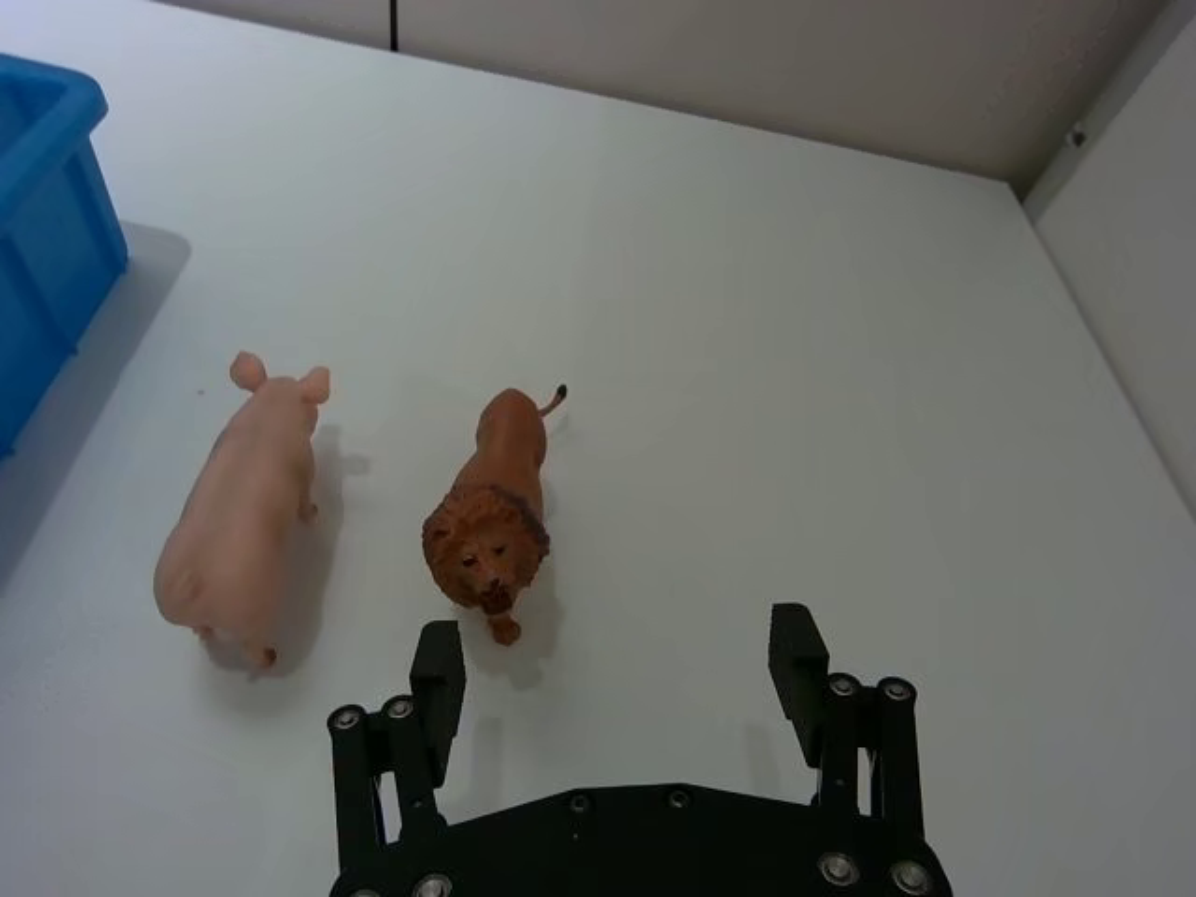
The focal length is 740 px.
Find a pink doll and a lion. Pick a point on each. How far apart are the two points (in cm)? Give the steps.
Pink doll: at (232, 544), depth ~ 19.4 cm
Lion: at (498, 505), depth ~ 18.8 cm
Offset in the image plane ~ 7.2 cm
Depth offset = 19.4 - 18.8 = 0.6 cm
Straight-line distance = sqrt(offset in the image plane**2 + depth offset**2) = sqrt(7.2**2 + 0.6**2) = 7.2 cm
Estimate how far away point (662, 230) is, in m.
0.391
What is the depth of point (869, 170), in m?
0.476
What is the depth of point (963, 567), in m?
0.290
